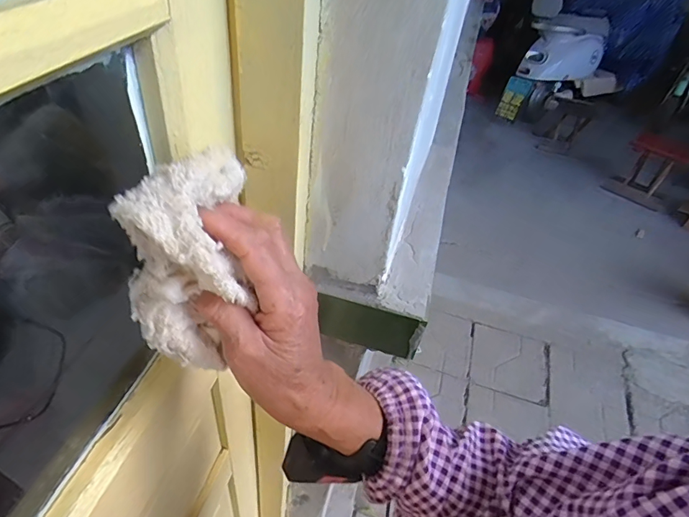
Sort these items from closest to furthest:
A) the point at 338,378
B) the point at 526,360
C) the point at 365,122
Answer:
the point at 338,378
the point at 365,122
the point at 526,360

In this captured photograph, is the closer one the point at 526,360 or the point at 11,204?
the point at 11,204

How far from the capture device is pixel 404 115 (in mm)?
354

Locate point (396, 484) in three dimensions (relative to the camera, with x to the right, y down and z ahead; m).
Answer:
(0.036, 0.161, 0.313)

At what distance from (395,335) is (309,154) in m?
0.240

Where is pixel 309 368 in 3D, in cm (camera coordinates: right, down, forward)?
(-2.3, 7.1, 28.2)

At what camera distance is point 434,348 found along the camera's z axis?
5.694ft

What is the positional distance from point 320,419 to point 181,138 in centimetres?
21.0

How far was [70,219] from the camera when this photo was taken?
1.250 meters

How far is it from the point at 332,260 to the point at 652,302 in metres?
2.065

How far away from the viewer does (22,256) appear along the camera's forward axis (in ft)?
3.751

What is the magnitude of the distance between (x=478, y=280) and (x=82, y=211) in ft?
5.349

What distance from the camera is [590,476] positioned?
1.001 ft

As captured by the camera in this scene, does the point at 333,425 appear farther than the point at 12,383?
No

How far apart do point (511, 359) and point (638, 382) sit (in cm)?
49.2

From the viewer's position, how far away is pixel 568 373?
5.840 ft

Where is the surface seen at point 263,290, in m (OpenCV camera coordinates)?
(-0.049, 0.019, 0.260)

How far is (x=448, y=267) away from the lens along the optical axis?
2.058m

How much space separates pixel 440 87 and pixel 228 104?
519mm

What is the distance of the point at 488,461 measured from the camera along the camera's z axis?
35.8 cm

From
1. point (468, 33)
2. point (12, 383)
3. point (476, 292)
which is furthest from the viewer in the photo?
point (476, 292)

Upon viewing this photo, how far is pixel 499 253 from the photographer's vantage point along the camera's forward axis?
2.198m

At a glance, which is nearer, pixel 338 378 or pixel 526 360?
pixel 338 378
